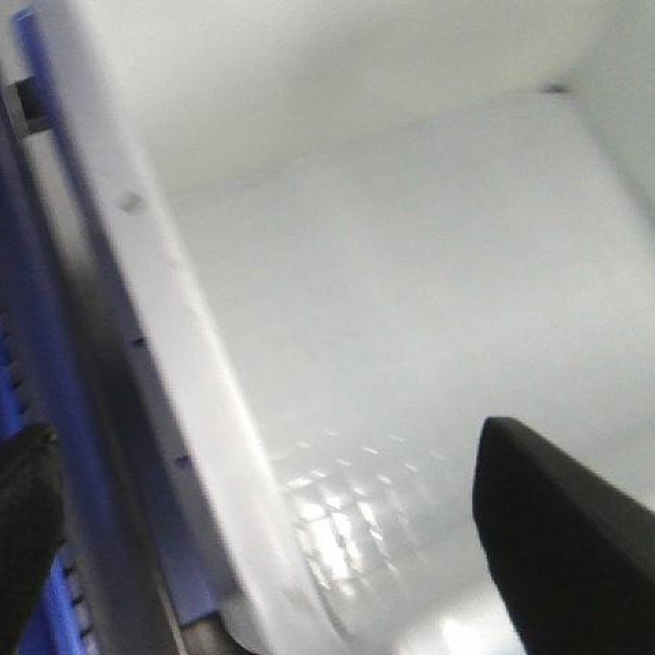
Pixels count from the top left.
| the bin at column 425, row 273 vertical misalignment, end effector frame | Down 7.4 cm |
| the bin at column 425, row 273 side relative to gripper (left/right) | Right |
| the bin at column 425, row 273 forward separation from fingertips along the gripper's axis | 30.9 cm |
